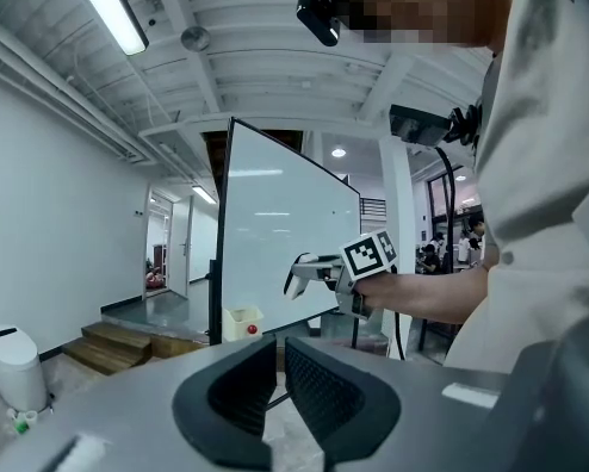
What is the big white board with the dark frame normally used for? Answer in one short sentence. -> It is normally used for writing and drawing on with erasable markers.
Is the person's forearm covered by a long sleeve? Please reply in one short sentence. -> No, the forearm is bare.
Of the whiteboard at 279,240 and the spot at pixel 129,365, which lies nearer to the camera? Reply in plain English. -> Out of the whiteboard at 279,240 and the spot at pixel 129,365, closest to the camera is the whiteboard at 279,240.
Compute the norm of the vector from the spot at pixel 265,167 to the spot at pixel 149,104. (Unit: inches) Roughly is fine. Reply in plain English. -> The actual distance between the spot at pixel 265,167 and the spot at pixel 149,104 is close to 83 inches.
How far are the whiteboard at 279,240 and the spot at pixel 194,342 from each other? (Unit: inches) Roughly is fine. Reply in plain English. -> The actual distance between the whiteboard at 279,240 and the spot at pixel 194,342 is close to 60 inches.
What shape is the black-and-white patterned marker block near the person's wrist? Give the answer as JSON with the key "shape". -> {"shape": "cube"}
